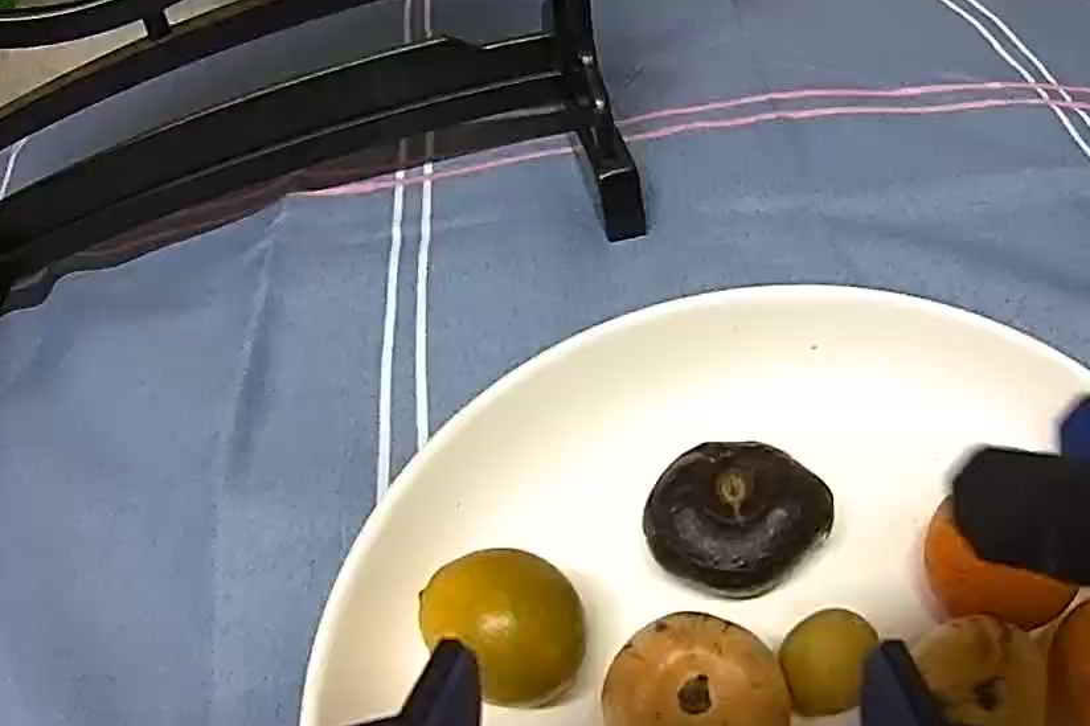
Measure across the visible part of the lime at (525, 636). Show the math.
Real size ≈ 4.1 cm
Edge pixels: (444, 563), (574, 680)
Apparent size = √((574 - 444)² + (680 - 563)²) = 175 px
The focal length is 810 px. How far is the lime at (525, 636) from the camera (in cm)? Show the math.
Depth = focal length · real size / apparent size = 810 · 4.1 / 175 = 19.0 cm
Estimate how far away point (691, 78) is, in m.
0.366
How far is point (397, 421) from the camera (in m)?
0.265
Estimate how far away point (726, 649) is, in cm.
17.9
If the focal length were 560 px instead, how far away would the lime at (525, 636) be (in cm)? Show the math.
Depth = focal length · real size / apparent size = 560 · 4.1 / 175 = 13.1 cm
